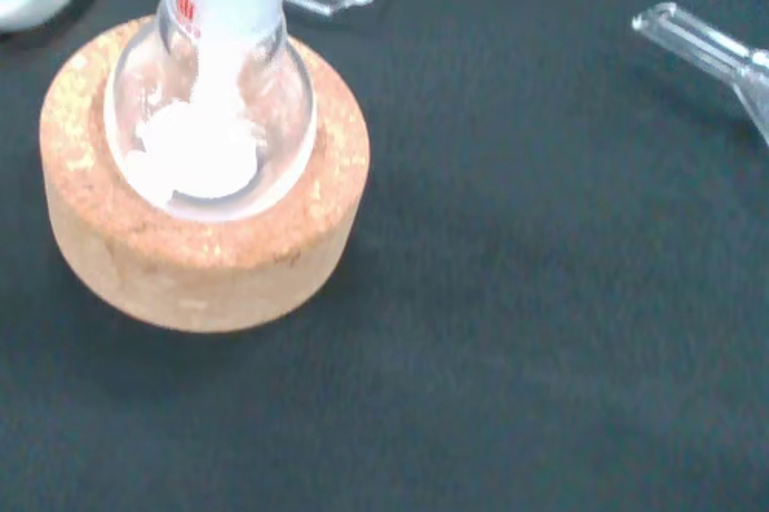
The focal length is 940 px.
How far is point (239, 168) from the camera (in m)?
0.211
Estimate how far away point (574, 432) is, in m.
0.230
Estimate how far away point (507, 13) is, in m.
0.303
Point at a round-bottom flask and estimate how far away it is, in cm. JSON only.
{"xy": [208, 94], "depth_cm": 20.3}
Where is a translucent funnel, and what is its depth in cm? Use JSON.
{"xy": [726, 59], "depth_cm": 29.5}
